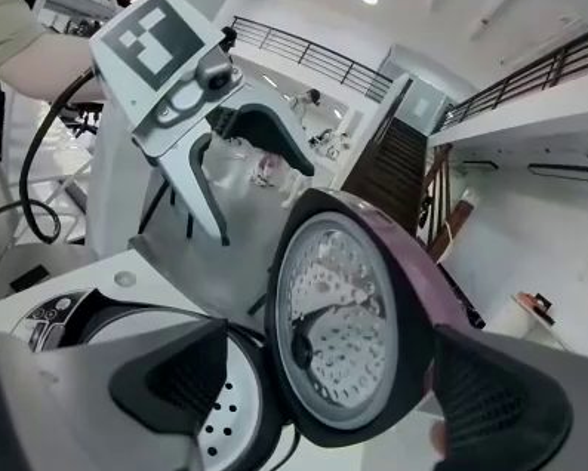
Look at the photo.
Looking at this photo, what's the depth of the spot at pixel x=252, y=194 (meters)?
The distance from the camera to the spot at pixel x=252, y=194 is 2.92 m.

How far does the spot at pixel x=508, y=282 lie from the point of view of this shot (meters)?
From where the picture was taken, the spot at pixel x=508, y=282 is about 2.07 m away.

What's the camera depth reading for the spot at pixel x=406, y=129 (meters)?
In this image, the depth of the spot at pixel x=406, y=129 is roughly 4.83 m.

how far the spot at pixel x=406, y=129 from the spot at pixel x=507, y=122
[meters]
A straight line from the spot at pixel x=406, y=129 to the spot at pixel x=507, y=122 would be 3.45 m long.

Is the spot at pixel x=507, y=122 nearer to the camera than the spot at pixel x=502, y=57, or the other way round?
Of the spot at pixel x=502, y=57 and the spot at pixel x=507, y=122, the lower depth value goes to the spot at pixel x=507, y=122.

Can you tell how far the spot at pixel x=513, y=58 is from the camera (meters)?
The depth at the spot at pixel x=513, y=58 is 2.29 m.

